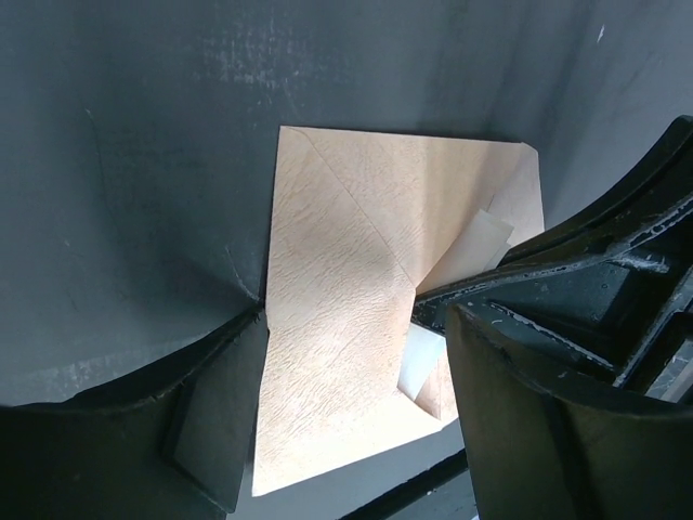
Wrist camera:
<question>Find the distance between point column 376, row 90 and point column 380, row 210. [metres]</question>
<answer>around 0.043 m</answer>
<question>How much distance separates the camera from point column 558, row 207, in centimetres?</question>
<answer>around 23.3 cm</answer>
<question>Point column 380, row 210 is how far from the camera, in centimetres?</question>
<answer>around 15.7 cm</answer>
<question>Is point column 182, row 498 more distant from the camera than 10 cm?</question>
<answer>no</answer>
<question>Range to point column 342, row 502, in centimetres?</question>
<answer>around 26.9 cm</answer>
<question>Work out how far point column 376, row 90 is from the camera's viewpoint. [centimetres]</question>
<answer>around 13.2 cm</answer>
